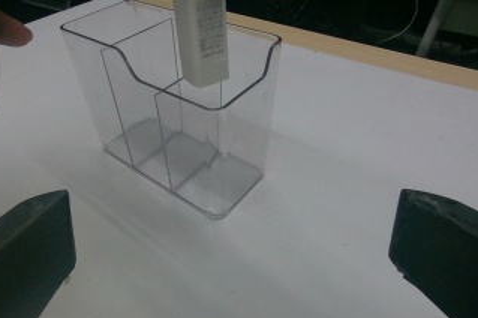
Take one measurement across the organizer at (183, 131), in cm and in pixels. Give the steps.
True size ≈ 13.0 cm
Edges: (81, 86), (269, 132)
Size in pixels = √((269 − 81)² + (132 − 86)²) = 194 px
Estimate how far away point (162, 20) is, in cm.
21.8
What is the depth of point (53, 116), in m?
0.316
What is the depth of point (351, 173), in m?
0.237
